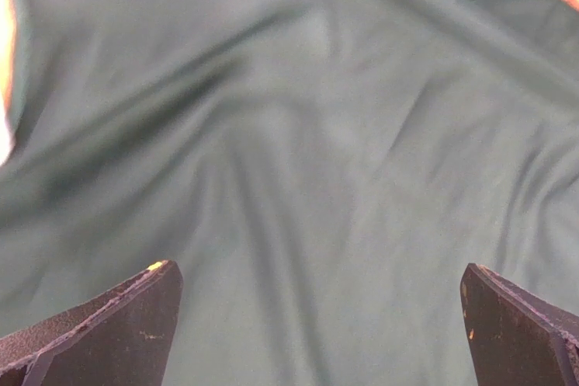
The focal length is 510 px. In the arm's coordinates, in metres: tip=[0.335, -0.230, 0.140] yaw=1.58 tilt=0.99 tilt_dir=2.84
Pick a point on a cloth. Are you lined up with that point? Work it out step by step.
Cloth: at (313, 125)
Going straight down, the gripper lands at: (217, 258)
Gap right in the image: about 0.055 m
Gap up in the image: about 0.078 m
Image right, in the arm's axes = (cos(yaw), sin(yaw)) = (cos(1.58), sin(1.58)) = (-0.009, 1.000)
Image up, in the arm's axes = (-sin(yaw), cos(yaw)) = (-1.000, -0.009)
Move = gap right * image right + gap up * image up = 0.055 * (-0.009, 1.000) + 0.078 * (-1.000, -0.009) = (-0.078, 0.054) m
Goal = tip + move = (0.335, -0.230) + (-0.078, 0.054) = (0.257, -0.176) m
Distance to move = sqrt((-0.078)^2 + 0.054^2) = 0.095 m
Lined up (within 0.02 m)? 0.095 >= 0.02, so no
